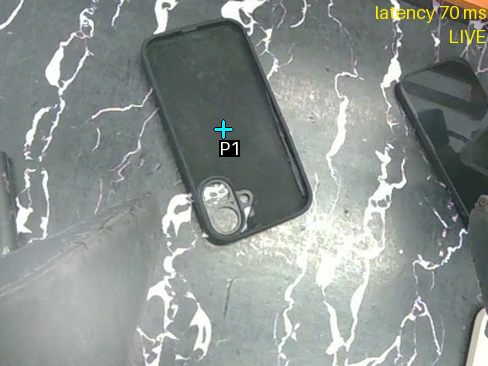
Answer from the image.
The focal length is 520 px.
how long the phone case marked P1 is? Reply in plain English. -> I'd say 15.3 cm.
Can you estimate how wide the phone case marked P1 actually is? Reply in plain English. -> Approximately 7.7 cm.
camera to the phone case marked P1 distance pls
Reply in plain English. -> Its depth is about 35.5 cm.
